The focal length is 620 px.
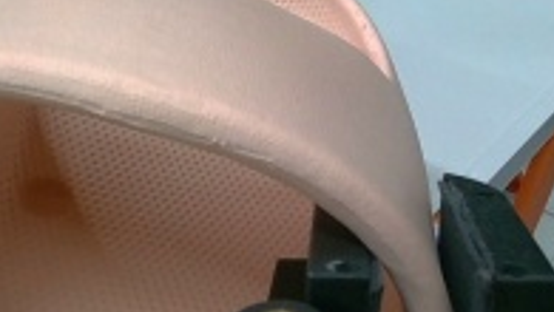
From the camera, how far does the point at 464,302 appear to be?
0.257ft

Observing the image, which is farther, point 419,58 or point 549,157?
point 419,58

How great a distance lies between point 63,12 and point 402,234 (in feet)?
0.17

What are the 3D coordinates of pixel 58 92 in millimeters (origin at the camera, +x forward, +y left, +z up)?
(71, 24, 7)

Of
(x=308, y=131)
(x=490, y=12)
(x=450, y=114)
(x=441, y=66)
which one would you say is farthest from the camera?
(x=490, y=12)

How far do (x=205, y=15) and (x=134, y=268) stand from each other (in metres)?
0.10

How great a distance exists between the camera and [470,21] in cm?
30.6

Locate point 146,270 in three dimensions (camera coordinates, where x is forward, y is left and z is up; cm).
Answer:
(16.7, 3.4, -3.1)

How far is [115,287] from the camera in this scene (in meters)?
0.16

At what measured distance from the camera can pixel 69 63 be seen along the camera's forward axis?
72mm

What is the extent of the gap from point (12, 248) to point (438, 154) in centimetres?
14.1

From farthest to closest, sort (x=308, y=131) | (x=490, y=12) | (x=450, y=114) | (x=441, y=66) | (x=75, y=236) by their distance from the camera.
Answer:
1. (x=490, y=12)
2. (x=441, y=66)
3. (x=450, y=114)
4. (x=75, y=236)
5. (x=308, y=131)

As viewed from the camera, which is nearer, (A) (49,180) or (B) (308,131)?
(B) (308,131)

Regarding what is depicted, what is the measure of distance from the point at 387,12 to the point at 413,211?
0.26m

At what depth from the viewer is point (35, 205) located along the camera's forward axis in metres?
0.17

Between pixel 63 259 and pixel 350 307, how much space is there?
114mm

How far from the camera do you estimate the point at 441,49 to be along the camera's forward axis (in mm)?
285

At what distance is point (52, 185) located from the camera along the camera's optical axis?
173 mm

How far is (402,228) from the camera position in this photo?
77mm

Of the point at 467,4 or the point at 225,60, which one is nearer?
the point at 225,60

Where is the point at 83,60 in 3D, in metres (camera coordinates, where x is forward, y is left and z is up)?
(0.072, 0.021, 0.011)

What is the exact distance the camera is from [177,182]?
0.574 ft

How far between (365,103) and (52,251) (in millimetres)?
108
